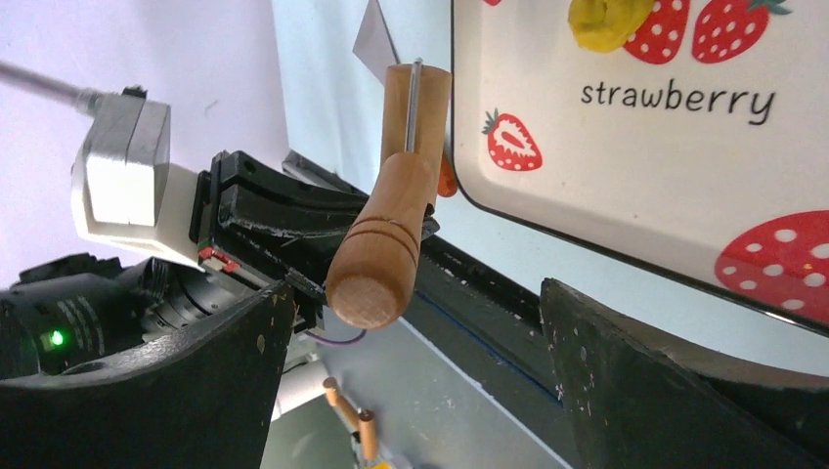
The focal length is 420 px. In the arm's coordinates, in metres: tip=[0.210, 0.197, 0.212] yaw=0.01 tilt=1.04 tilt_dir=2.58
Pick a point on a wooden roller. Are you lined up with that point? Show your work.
Wooden roller: at (370, 282)
Where the gripper would land, going straight down: (686, 191)
Gap right in the image ≈ -0.007 m
Gap up in the image ≈ 0.002 m
Image right, in the arm's axes = (cos(yaw), sin(yaw)) = (cos(0.01), sin(0.01)) = (1.000, 0.010)
Image up, in the arm's axes = (-sin(yaw), cos(yaw)) = (-0.010, 1.000)
Move = gap right × image right + gap up × image up = -0.007 × (1.000, 0.010) + 0.002 × (-0.010, 1.000) = (-0.007, 0.002) m
Target = tip + move = (0.210, 0.197) + (-0.007, 0.002) = (0.203, 0.199) m
Length of the move = √((-0.007)² + 0.002²) = 0.007 m
Lined up (within 0.02 m)? 0.007 < 0.02, so yes
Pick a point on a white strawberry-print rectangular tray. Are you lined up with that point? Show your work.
White strawberry-print rectangular tray: at (648, 149)
Where the gripper would land, going straight down: (686, 191)
Gap right in the image ≈ -0.027 m
Gap up in the image ≈ 0.021 m
Image right, in the arm's axes = (cos(yaw), sin(yaw)) = (cos(0.01), sin(0.01)) = (1.000, 0.010)
Image up, in the arm's axes = (-sin(yaw), cos(yaw)) = (-0.010, 1.000)
Move = gap right × image right + gap up × image up = -0.027 × (1.000, 0.010) + 0.021 × (-0.010, 1.000) = (-0.027, 0.021) m
Target = tip + move = (0.210, 0.197) + (-0.027, 0.021) = (0.183, 0.218) m
Length of the move = √((-0.027)² + 0.021²) = 0.034 m
Lined up (within 0.02 m)? 0.034 ≥ 0.02, so no
